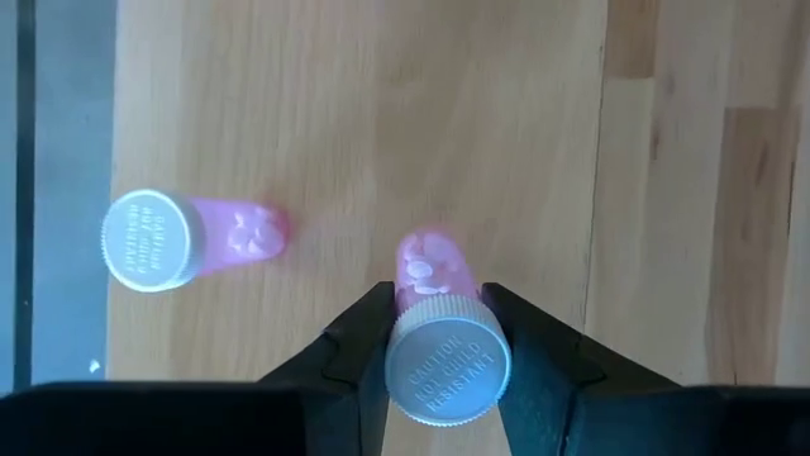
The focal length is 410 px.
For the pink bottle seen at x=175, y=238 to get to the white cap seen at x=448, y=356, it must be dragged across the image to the right.
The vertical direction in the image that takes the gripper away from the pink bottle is down.
